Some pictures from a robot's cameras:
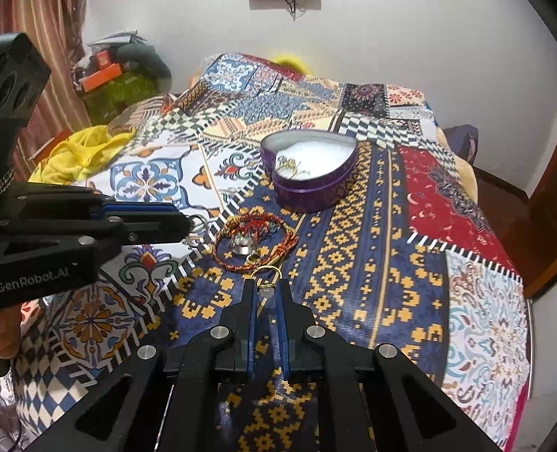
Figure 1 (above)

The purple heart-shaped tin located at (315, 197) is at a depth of 187 mm.
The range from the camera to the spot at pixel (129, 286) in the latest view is 142 mm.
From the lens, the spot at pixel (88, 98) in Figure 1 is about 1061 mm away.
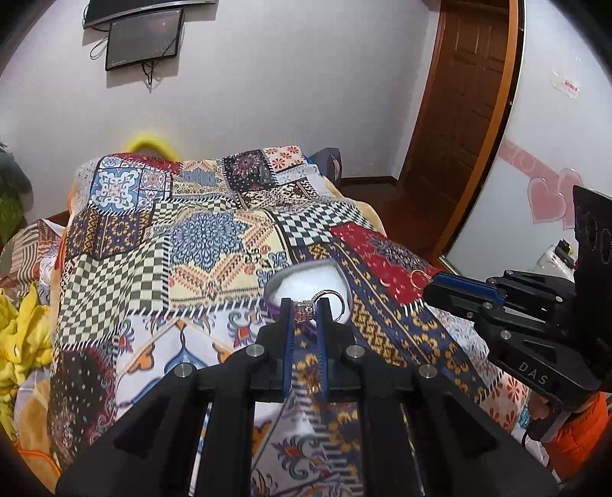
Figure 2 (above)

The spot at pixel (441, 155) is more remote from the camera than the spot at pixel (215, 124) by 456 mm.
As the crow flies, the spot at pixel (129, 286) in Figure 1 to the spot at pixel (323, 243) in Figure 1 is 149 mm.
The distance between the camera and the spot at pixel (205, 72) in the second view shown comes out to 917 mm.
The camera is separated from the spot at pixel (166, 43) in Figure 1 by 1149 mm.
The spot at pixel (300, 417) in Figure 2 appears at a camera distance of 173 mm.
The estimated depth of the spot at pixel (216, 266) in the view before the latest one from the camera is 163 mm.
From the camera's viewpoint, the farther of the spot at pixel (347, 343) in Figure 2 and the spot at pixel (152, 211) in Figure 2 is the spot at pixel (152, 211) in Figure 2.
